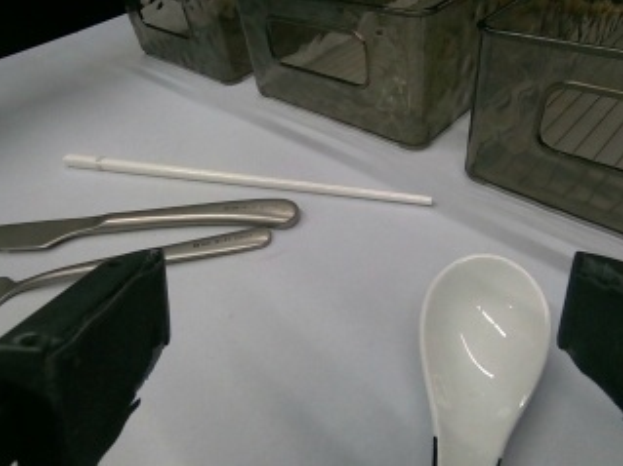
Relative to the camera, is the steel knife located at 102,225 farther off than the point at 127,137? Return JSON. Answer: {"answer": false}
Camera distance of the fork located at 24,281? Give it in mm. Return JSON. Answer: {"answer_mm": 213}
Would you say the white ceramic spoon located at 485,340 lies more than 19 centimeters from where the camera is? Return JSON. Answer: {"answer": false}
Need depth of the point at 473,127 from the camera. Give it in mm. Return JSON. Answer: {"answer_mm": 201}
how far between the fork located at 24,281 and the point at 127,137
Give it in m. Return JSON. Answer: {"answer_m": 0.134}
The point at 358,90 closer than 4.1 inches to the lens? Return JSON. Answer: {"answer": false}
